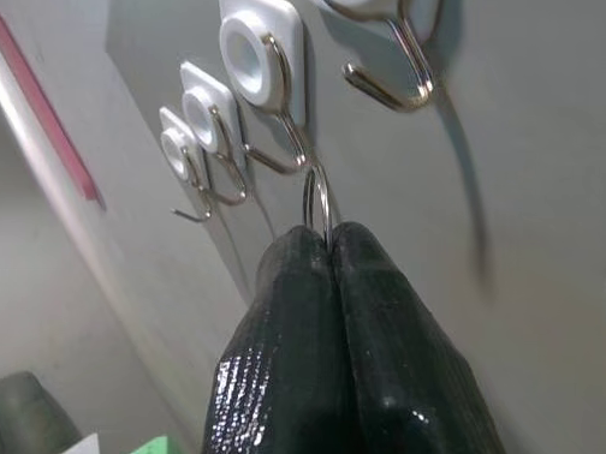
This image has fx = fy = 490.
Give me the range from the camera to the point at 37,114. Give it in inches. Roughly 26.3 inches from the viewpoint.
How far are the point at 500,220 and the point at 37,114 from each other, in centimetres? They're about 71.3 centimetres apart.
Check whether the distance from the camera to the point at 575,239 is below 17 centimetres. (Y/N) Y
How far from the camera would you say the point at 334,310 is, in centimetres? Somewhere near 7.0 centimetres.
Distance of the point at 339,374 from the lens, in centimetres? About 6.1 centimetres from the camera.
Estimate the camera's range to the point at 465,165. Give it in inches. It's roughly 4.3 inches from the lens.
